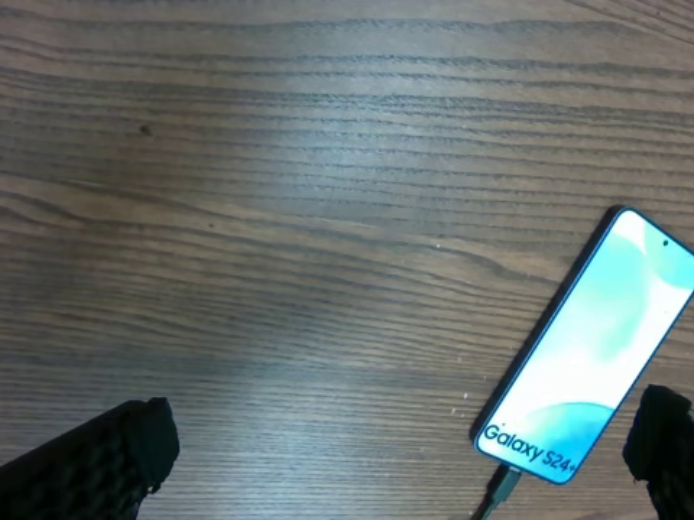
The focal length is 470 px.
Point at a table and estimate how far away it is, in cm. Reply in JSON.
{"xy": [211, 172], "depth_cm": 20.0}
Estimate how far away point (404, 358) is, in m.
0.244
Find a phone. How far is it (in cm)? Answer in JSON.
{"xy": [593, 354], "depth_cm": 26.2}
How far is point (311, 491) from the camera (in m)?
0.250
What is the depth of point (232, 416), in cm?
22.9
